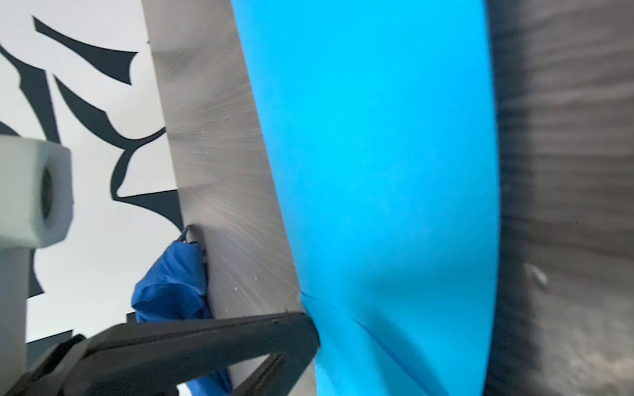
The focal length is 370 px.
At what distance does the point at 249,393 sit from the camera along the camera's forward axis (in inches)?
5.62

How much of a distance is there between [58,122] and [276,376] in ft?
1.74

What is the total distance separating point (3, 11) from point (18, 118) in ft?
0.39

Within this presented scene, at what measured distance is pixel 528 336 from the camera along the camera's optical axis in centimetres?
6.3

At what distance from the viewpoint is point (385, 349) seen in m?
0.10

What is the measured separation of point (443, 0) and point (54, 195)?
12.6 centimetres

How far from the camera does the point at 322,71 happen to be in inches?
3.74

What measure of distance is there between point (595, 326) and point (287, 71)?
0.313ft

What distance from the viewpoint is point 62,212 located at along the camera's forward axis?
0.13m

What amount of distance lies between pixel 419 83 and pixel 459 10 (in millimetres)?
14

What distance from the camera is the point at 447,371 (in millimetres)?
82

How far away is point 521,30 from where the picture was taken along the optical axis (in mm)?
55

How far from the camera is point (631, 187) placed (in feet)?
0.15

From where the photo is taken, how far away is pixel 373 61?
0.255 ft

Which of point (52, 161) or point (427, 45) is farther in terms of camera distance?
point (52, 161)

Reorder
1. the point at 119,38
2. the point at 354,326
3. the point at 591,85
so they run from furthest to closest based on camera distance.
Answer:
the point at 119,38
the point at 354,326
the point at 591,85

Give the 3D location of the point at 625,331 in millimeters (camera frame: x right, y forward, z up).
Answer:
(45, 48, -18)

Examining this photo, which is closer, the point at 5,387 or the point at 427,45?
the point at 427,45

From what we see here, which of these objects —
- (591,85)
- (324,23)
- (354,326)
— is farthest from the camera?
(354,326)

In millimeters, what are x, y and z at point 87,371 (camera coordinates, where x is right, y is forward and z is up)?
(-68, 117, -50)

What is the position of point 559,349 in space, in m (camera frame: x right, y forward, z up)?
(0.042, 0.058, -0.025)

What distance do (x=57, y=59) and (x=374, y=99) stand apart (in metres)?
0.58

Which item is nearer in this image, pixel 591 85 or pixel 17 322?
pixel 591 85
